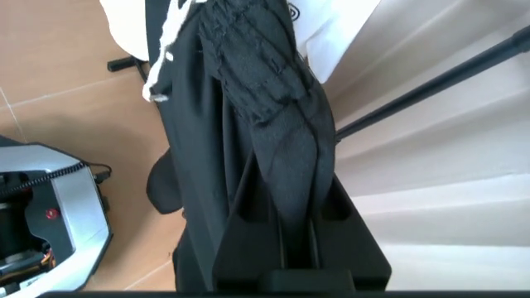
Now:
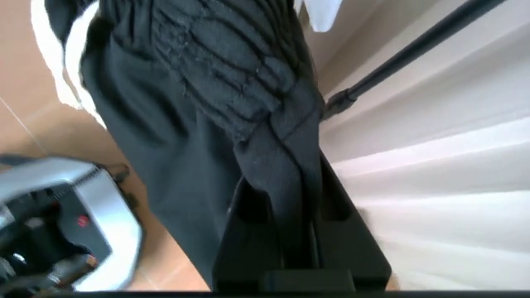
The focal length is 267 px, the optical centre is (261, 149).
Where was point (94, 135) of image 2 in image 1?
[84, 133]
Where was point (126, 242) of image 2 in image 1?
[90, 244]
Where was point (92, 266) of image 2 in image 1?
[45, 266]
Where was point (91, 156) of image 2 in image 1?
[76, 151]
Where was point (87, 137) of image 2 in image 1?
[73, 134]
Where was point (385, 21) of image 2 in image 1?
[371, 84]
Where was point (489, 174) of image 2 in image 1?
[441, 228]
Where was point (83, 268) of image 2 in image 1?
[35, 265]
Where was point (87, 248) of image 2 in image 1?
[47, 244]
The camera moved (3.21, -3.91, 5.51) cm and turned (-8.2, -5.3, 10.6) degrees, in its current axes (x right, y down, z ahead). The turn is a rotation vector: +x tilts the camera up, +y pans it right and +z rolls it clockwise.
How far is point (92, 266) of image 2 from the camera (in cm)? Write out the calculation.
In image 1: (45, 266)
Lens distortion: small
With the camera's turn undone = (45, 266) rotated by (8.2, 5.3, -10.6) degrees = (112, 248)
Parallax in x = 112 - 92 = 20 px
Pixels from centre = 112 - 261 = -149 px
Depth = (focal length * move right - pixels from centre * move ahead) / parallax = (267 * 3.21 - (-149) * 5.51) / 20 = (857.07 - (-820.99)) / 20 = 1678.06 / 20 = 83.9 cm
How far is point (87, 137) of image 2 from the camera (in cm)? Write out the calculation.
In image 1: (73, 134)
Lens distortion: small
With the camera's turn undone = (73, 134) rotated by (8.2, 5.3, -10.6) degrees = (103, 129)
Parallax in x = 103 - 87 = 16 px
Pixels from centre = 103 - 261 = -158 px
Depth = (focal length * move right - pixels from centre * move ahead) / parallax = (267 * 3.21 - (-158) * 5.51) / 16 = (857.07 - (-870.58)) / 16 = 1727.65 / 16 = 108.0 cm
